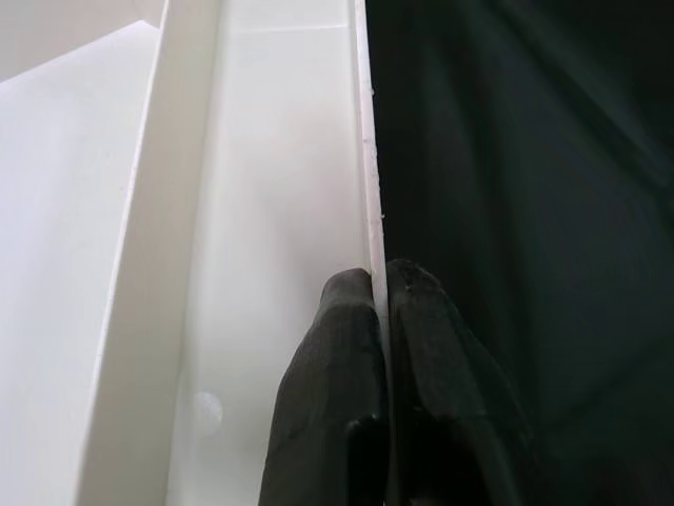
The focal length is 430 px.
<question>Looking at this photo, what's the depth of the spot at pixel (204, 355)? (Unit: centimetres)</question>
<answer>around 14.7 cm</answer>
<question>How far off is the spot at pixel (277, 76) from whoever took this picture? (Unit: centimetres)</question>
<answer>around 19.7 cm</answer>
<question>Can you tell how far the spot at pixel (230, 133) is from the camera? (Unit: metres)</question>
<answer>around 0.186 m</answer>
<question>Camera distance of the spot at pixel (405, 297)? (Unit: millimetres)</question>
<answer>around 73 mm</answer>
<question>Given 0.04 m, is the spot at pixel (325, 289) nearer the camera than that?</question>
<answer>nope</answer>
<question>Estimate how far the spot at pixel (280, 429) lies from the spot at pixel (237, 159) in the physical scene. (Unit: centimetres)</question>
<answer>around 14.0 cm</answer>
